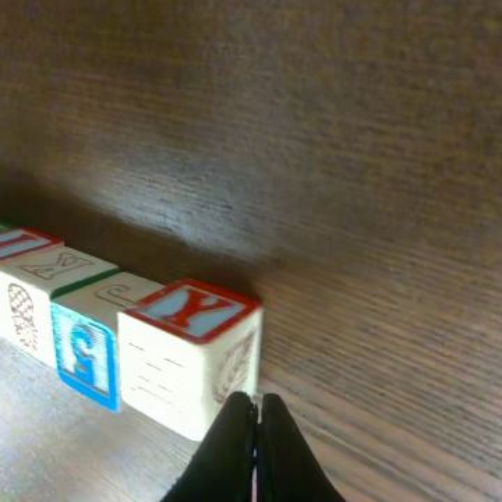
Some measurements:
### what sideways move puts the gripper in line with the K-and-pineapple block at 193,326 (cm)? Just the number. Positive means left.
1.6

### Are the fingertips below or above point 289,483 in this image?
above

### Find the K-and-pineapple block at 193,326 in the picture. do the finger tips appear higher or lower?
lower

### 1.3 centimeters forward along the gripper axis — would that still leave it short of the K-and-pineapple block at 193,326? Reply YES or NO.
YES

